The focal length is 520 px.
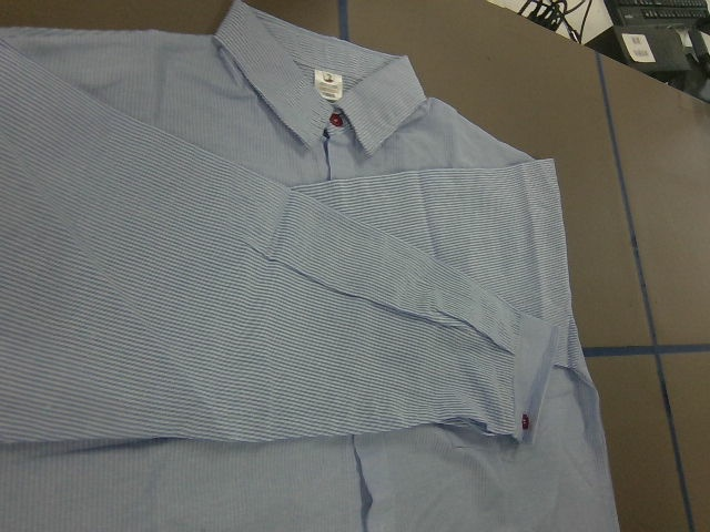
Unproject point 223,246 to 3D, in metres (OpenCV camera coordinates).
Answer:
(-0.091, -0.015, 0.355)

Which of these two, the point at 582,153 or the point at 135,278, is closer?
the point at 135,278

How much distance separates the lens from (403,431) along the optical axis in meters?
0.399

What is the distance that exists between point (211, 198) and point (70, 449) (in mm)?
175

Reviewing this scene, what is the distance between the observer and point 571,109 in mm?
629

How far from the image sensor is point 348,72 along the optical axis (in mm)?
448

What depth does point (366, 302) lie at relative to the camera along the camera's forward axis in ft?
1.328

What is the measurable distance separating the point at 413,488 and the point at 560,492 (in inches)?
6.54

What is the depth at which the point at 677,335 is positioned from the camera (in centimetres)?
63.6

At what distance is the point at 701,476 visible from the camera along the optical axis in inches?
23.35

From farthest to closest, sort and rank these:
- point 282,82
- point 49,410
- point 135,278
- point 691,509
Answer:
point 691,509 > point 282,82 > point 135,278 > point 49,410

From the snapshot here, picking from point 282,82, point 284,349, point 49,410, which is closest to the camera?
point 49,410

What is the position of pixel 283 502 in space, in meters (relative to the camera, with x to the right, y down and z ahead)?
(-0.047, 0.153, 0.337)

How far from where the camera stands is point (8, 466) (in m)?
0.266

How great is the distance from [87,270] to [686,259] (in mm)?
716

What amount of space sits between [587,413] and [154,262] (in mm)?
429

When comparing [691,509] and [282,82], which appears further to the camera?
[691,509]

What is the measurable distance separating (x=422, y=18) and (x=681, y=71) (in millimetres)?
653

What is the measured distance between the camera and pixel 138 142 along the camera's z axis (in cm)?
34.1

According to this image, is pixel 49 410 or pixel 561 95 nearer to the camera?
pixel 49 410

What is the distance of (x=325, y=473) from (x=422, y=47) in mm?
404

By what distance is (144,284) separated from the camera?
32.1 centimetres

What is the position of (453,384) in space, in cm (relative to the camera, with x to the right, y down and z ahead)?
(8.1, 9.6, 43.0)
